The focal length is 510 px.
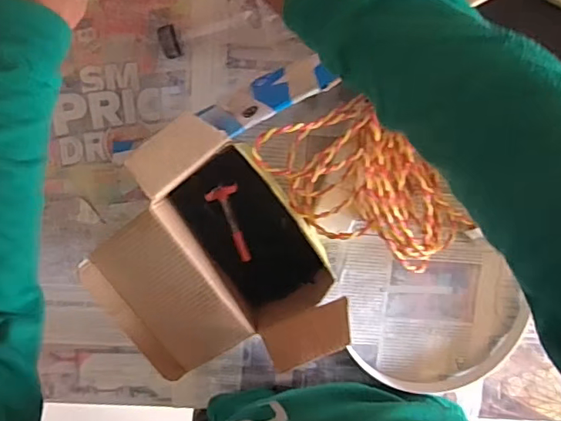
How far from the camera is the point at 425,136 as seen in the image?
26.1 centimetres

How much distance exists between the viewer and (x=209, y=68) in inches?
19.83

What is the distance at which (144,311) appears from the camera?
1.500ft

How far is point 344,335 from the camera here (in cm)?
43.4

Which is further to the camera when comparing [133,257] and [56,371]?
[56,371]

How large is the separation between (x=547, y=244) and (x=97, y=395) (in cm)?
48.8

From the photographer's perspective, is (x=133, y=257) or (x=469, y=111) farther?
(x=133, y=257)

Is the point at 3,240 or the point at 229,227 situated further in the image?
the point at 229,227

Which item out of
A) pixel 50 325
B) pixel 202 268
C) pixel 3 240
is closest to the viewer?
pixel 3 240

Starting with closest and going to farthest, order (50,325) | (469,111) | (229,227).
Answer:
(469,111) < (229,227) < (50,325)

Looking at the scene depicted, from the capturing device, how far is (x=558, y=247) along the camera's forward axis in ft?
0.715

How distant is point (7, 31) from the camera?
354 millimetres

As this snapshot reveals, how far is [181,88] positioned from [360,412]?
0.341 m

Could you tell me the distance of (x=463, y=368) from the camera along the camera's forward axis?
0.549 m

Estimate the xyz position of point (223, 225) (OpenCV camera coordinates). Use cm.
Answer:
(-5.5, 1.4, 48.8)

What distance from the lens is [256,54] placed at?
0.500 metres

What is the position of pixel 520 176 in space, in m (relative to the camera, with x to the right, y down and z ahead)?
(0.106, -0.015, 0.223)

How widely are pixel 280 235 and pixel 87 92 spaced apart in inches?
9.40

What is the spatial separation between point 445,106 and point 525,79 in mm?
36

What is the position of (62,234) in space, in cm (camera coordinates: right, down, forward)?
(-22.6, 2.5, 52.8)

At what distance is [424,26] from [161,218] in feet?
0.881

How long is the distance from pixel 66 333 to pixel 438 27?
471mm

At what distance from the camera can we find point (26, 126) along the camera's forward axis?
1.162 ft
